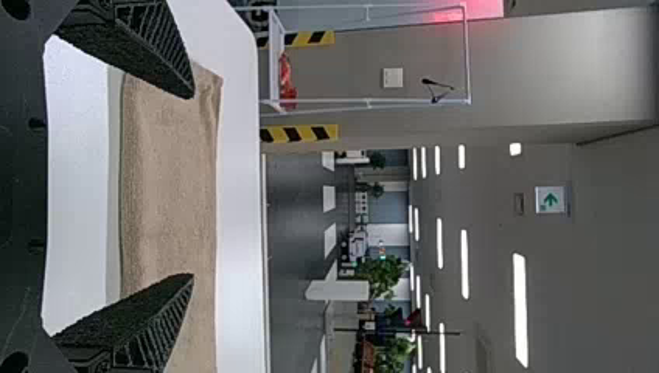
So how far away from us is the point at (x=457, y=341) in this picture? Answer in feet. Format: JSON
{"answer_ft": 22}

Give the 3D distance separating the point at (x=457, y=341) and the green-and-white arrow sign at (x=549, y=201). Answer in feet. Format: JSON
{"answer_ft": 16}

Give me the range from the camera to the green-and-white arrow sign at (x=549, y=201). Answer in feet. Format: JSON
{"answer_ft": 9}

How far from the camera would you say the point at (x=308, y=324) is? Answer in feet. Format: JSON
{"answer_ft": 16}

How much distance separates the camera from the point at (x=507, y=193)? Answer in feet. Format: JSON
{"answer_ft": 14}

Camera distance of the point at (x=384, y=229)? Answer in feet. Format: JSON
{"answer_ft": 32}

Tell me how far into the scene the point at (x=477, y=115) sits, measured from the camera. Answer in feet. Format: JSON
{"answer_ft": 7}

